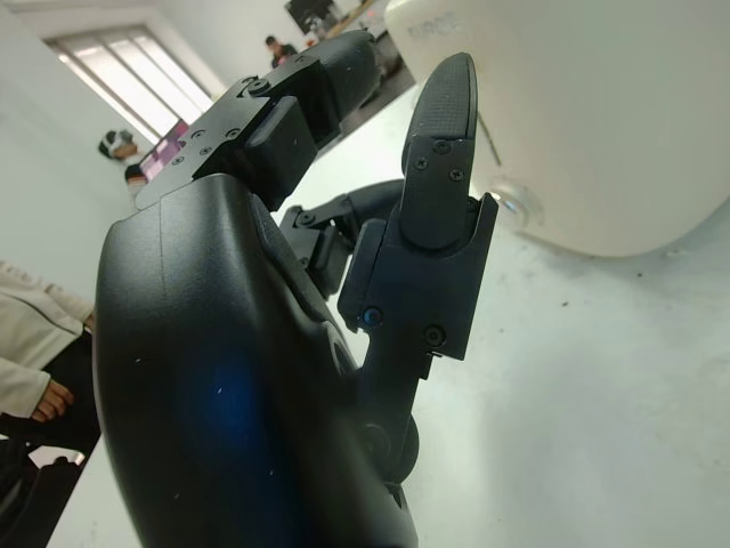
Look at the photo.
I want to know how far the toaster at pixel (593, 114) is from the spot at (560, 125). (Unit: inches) 0.4 in
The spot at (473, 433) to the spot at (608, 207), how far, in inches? 4.6 in
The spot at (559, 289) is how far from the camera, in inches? 7.0 in
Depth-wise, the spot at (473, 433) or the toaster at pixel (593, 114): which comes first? the toaster at pixel (593, 114)
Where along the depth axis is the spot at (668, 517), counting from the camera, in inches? 4.1 in
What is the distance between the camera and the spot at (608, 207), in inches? 5.7 in
